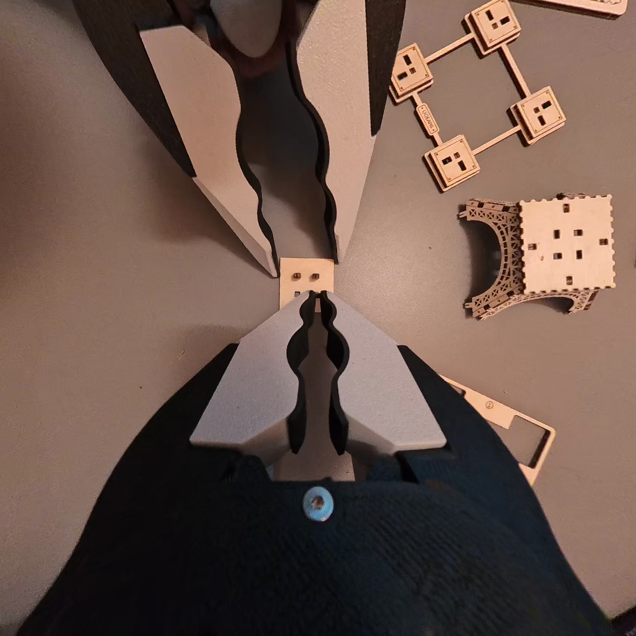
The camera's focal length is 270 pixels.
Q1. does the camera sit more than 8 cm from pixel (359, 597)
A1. No

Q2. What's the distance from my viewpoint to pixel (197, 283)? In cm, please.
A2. Around 15.9 cm

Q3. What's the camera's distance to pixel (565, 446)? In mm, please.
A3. Around 168 mm

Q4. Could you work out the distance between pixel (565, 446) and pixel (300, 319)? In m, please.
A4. Around 0.192 m

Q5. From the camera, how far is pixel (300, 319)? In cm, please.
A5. Around 10.7 cm

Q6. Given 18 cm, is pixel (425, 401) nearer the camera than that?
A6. Yes

